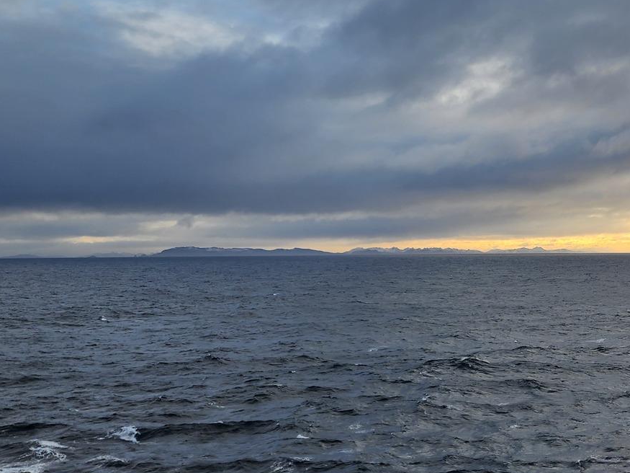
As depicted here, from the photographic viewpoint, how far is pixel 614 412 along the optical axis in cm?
3082

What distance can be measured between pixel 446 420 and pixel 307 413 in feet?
23.2

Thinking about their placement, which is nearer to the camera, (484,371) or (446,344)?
(484,371)

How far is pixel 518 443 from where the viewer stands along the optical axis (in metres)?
27.2

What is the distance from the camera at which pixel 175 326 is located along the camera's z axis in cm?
8235

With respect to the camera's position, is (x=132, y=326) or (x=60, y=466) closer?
(x=60, y=466)

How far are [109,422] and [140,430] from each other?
2585mm

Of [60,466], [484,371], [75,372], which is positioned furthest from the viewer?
[75,372]

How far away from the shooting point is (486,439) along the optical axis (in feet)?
91.9

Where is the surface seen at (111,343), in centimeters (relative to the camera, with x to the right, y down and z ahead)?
(-1721, 949, 6782)

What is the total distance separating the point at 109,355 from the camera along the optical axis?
197 feet

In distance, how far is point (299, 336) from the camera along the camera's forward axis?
67.8 metres

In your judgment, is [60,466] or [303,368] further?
[303,368]

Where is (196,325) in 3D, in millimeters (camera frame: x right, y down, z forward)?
(-12353, 9828, 82176)

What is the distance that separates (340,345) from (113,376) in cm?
1776

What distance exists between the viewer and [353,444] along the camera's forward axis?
95.2 feet

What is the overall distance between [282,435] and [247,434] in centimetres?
164

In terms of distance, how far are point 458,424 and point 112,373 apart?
89.4ft

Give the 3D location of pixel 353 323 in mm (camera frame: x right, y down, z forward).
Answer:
(4494, 9492, 77277)

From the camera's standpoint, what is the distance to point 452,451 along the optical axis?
2683 cm

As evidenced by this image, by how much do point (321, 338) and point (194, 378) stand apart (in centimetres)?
1978

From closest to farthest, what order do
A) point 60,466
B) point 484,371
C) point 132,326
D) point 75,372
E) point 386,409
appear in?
point 60,466, point 386,409, point 484,371, point 75,372, point 132,326

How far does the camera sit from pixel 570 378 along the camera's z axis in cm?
3957
